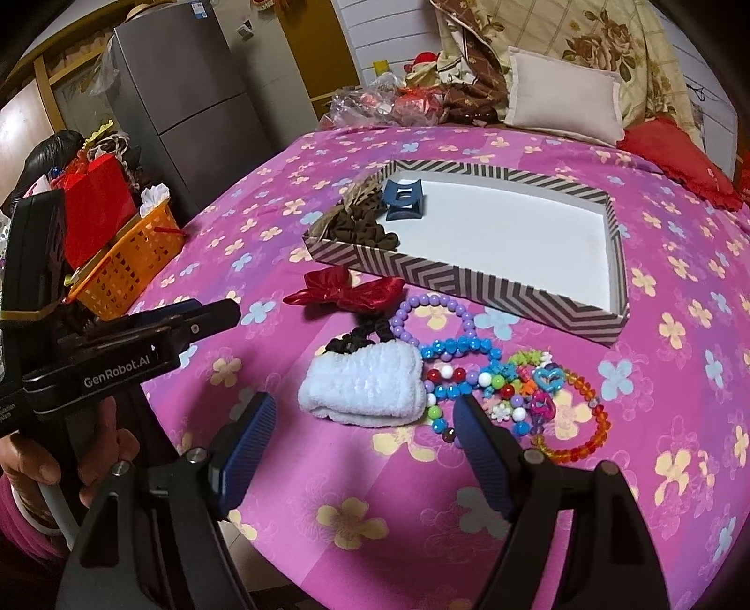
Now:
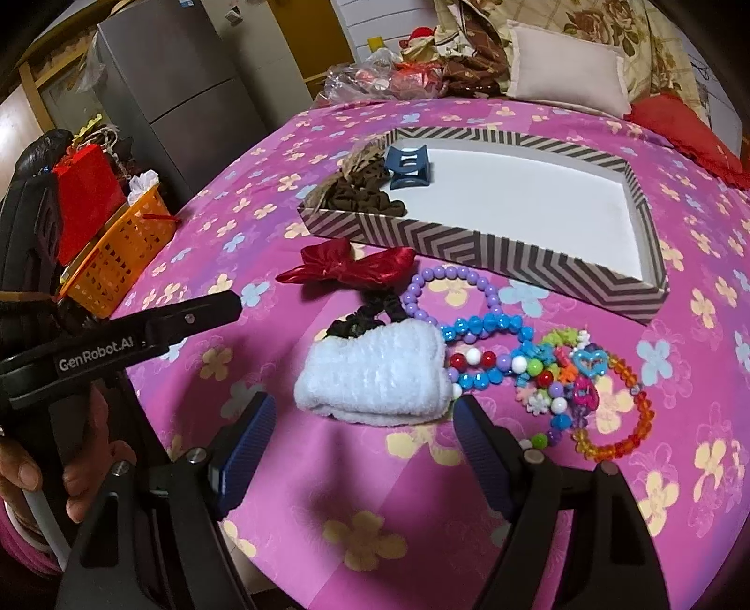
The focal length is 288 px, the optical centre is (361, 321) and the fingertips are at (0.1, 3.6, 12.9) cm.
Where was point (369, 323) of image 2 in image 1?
[361, 342]
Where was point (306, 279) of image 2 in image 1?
[308, 302]
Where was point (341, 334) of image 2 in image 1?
[338, 350]
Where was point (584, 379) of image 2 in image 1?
[542, 392]
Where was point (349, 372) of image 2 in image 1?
[343, 381]
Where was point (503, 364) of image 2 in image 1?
[471, 379]
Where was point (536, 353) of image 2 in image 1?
[500, 370]
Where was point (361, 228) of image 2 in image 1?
[358, 258]
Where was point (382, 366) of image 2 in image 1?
[370, 377]
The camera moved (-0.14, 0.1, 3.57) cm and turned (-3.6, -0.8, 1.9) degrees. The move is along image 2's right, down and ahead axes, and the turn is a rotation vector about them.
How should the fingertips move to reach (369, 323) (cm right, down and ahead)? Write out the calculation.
Same point in image 1: (361, 342)
Lens distortion: small
With the camera's turn undone = (361, 342) rotated by (3.6, 0.8, -1.9) degrees = (365, 324)
Disparity in x = 365 − 369 = -4 px, too small to triangulate
Estimated depth ≈ 18.3 cm
Right of the camera = (x − centre x) × depth / focal length = (369 − 361) × 18.3 / 288 = 0.5 cm
Down from the camera = (y − centre y) × depth / focal length = (323 − 321) × 18.3 / 288 = 0.1 cm
Offset = (right, down, depth) − fingertips = (0.5, 0.1, 18.3) − (0.1, 3.6, 12.9) = (0.4, -3.5, 5.4) cm
Would closing now pinch that exact spot? no
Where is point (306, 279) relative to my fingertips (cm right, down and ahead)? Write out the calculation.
Same point in image 1: (308, 302)
Lens distortion: small
With the camera's turn undone = (308, 302) rotated by (3.6, 0.8, -1.9) degrees = (311, 286)
Disparity in y = 286 − 279 = 7 px, too small to triangulate
Estimated depth ≈ 21.8 cm
Right of the camera = (x − centre x) × depth / focal length = (306 − 361) × 21.8 / 288 = -4.2 cm
Down from the camera = (y − centre y) × depth / focal length = (279 − 321) × 21.8 / 288 = -3.2 cm
Offset = (right, down, depth) − fingertips = (-4.2, -3.2, 21.8) − (0.1, 3.6, 12.9) = (-4.3, -6.8, 8.9) cm
Would closing now pinch that exact spot? no
